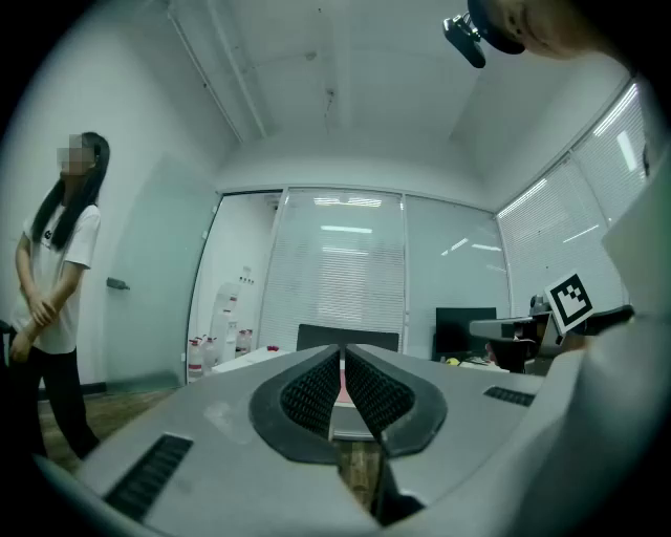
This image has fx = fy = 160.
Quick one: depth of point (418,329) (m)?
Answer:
~1.168m
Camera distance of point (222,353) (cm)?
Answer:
~172.1cm
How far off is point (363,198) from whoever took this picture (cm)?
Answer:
~150.9cm
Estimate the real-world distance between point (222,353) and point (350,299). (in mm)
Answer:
~1959mm
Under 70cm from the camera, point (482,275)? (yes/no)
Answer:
No
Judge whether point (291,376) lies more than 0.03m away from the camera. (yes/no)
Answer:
Yes
